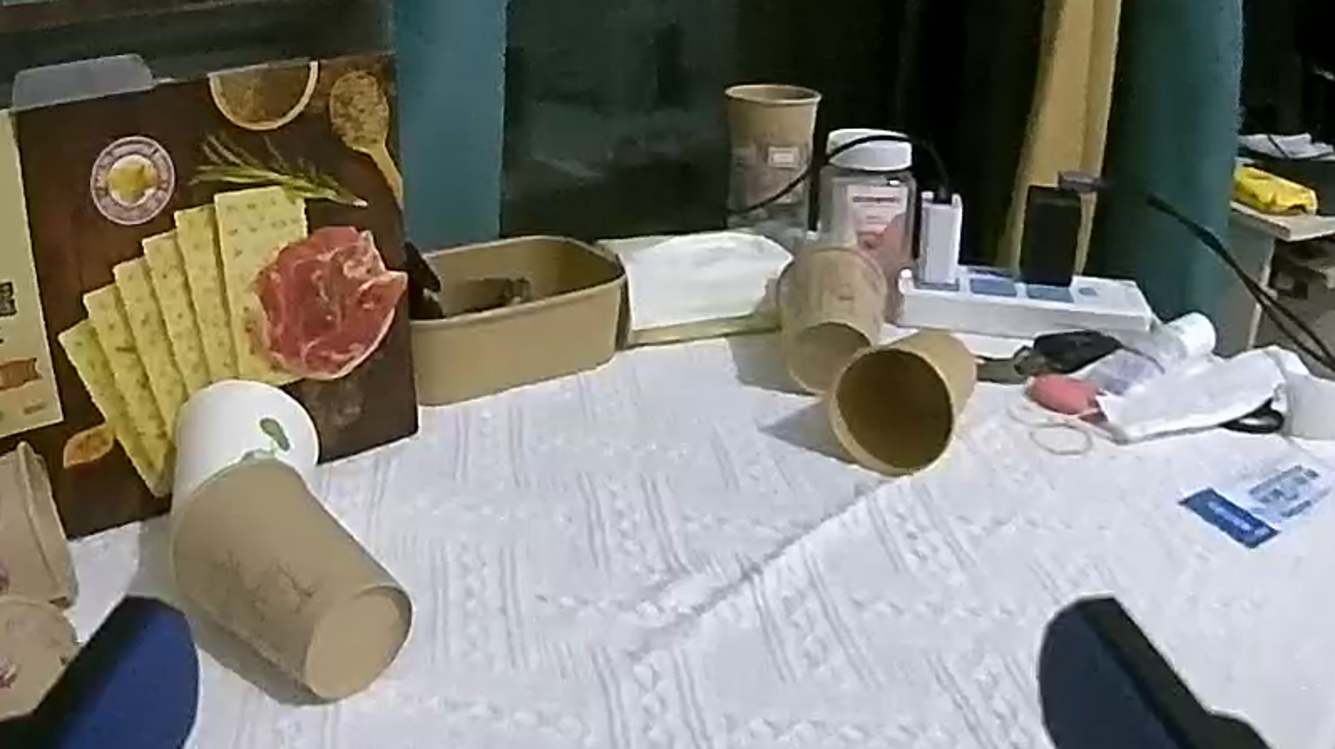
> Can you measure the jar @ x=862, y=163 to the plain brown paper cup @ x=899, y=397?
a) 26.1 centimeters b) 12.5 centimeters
a) 26.1 centimeters
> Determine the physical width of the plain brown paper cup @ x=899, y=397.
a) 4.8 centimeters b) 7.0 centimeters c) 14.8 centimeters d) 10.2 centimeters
b) 7.0 centimeters
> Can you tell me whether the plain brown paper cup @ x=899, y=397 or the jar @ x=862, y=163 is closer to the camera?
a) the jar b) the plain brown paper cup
b) the plain brown paper cup
